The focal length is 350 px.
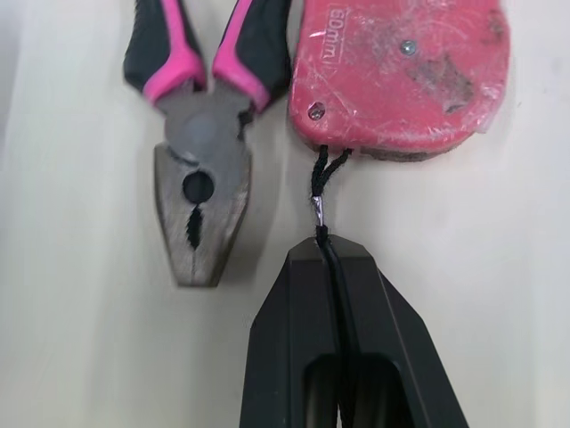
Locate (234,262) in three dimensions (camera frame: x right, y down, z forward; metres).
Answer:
(-0.015, 0.014, 0.101)

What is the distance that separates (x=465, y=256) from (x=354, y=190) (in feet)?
0.122

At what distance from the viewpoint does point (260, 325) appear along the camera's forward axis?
0.214 feet

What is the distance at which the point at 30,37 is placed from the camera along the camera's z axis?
118 millimetres

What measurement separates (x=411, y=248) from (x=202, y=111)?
7.1cm

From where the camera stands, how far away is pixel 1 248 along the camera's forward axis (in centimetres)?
10.7

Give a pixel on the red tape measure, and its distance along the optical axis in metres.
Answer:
(400, 72), 0.092 metres

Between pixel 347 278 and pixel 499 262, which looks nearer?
pixel 347 278

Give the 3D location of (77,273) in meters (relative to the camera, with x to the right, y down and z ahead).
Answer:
(-0.064, 0.018, 0.105)

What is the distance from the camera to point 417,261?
10.1 centimetres

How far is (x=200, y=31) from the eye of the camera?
115mm

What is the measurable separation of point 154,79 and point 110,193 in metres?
0.037

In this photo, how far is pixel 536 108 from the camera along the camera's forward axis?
0.346ft

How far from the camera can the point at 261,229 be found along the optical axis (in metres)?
0.101

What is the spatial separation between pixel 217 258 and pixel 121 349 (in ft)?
0.133

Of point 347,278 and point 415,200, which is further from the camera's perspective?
point 415,200

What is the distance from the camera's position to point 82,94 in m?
0.114

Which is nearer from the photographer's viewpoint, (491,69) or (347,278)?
(347,278)
